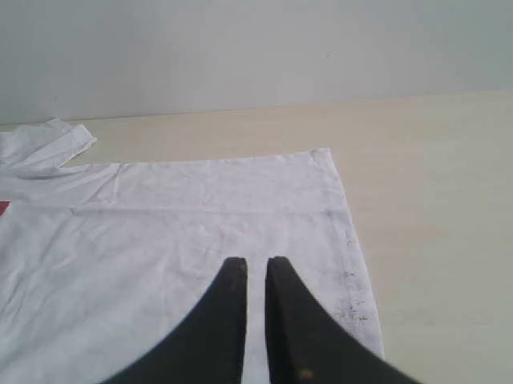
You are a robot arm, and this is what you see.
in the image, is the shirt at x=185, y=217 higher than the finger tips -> Yes.
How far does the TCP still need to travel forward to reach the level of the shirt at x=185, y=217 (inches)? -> ~11.6 in.
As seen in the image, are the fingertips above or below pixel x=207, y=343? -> Above.
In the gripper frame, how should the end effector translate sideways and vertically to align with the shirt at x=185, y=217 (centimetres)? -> 7.5 cm to the left and 12.1 cm down.
